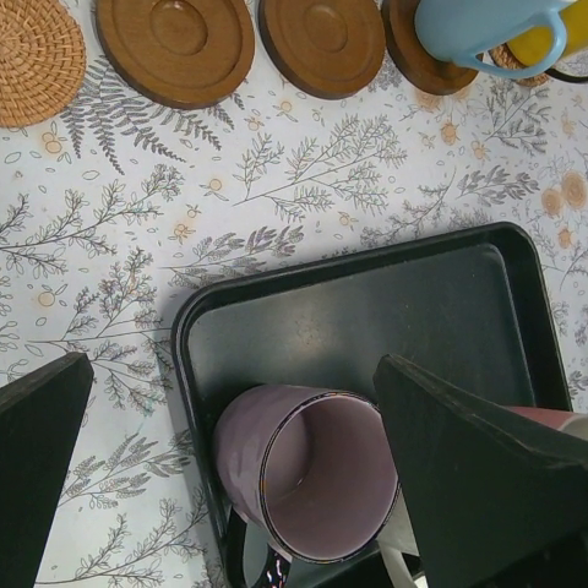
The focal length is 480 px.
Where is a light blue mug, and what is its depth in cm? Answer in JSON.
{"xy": [456, 30], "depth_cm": 37.3}
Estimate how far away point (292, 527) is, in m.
0.27
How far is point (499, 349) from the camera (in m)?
0.43
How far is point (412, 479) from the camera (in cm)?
11.9
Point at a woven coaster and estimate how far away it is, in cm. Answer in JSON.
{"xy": [1, 61], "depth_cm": 27.7}
